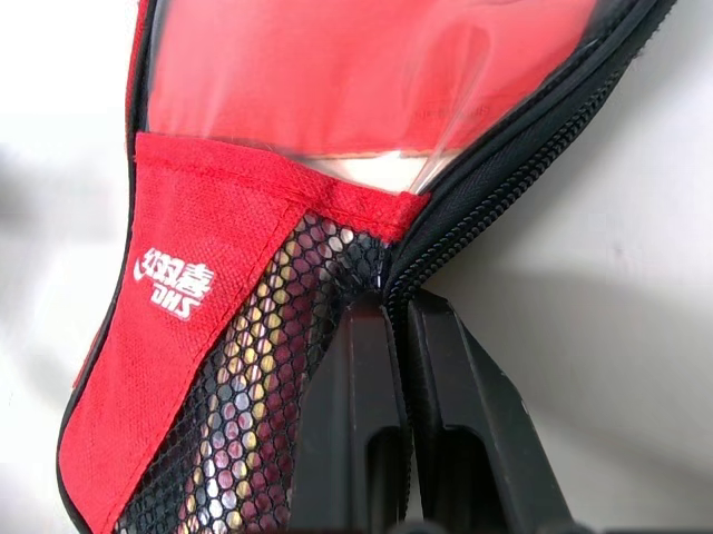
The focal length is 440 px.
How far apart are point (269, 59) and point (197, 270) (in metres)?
0.06

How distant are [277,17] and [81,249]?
13.2 cm

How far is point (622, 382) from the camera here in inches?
3.49

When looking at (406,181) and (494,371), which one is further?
(406,181)

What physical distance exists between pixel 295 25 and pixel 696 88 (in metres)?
0.09

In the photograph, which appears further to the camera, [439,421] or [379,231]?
[379,231]

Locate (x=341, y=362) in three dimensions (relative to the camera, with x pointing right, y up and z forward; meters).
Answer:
(-0.002, -0.015, 0.071)

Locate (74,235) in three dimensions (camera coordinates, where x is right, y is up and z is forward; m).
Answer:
(-0.122, 0.015, 0.192)

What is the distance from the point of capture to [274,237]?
104mm

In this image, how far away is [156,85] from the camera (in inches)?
6.05

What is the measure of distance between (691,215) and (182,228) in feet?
0.39

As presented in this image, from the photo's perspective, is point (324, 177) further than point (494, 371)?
Yes

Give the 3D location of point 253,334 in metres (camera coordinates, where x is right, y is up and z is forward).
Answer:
(-0.023, -0.016, 0.105)

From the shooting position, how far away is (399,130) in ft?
0.33

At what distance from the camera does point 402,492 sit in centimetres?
6.5

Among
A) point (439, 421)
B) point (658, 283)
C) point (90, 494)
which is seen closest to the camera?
point (439, 421)

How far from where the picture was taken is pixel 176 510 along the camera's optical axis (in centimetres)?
11.1

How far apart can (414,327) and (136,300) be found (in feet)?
0.30

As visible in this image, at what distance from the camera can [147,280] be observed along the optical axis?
0.13m

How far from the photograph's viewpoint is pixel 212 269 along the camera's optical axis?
0.363ft

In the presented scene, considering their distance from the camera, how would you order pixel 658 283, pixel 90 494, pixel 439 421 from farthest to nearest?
1. pixel 90 494
2. pixel 658 283
3. pixel 439 421

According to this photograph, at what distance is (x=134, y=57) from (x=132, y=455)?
0.14 m

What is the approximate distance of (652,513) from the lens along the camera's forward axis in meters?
0.09
